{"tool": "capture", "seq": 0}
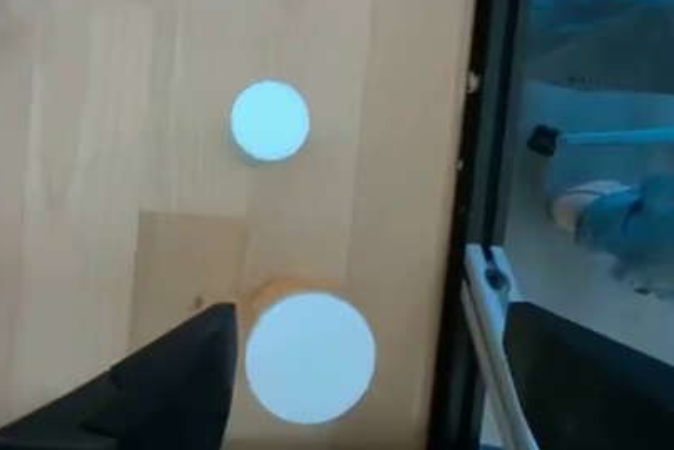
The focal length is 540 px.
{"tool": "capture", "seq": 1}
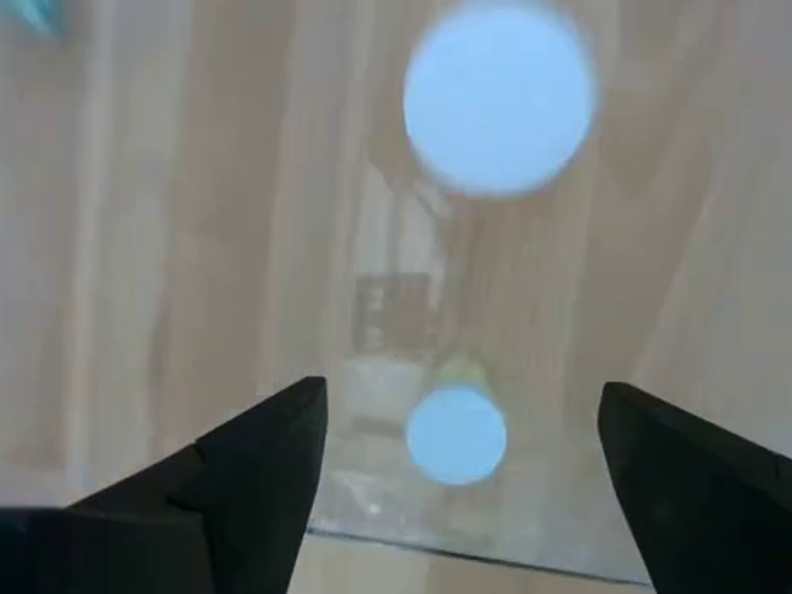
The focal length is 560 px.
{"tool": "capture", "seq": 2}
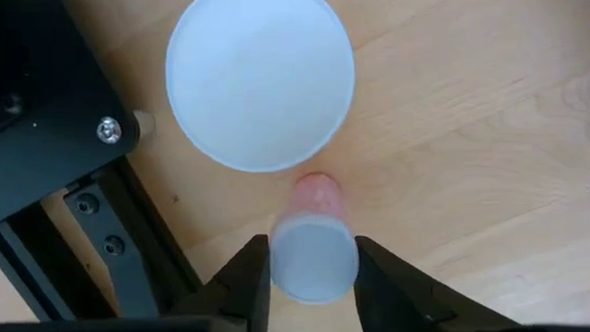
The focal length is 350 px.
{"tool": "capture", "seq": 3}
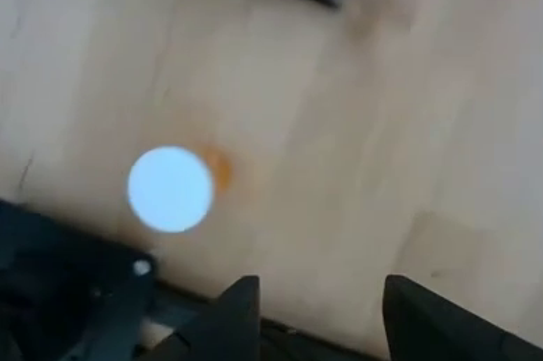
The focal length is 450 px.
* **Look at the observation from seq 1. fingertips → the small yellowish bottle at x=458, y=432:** 3.6 cm
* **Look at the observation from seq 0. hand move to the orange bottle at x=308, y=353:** 1.3 cm left; 4.4 cm down; 6.2 cm forward
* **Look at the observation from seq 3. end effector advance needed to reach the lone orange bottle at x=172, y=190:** 12.8 cm
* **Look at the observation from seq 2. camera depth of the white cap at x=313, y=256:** 9.5 cm
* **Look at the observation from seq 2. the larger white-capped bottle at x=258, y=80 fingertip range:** 5.6 cm
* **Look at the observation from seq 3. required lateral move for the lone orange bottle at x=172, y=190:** left
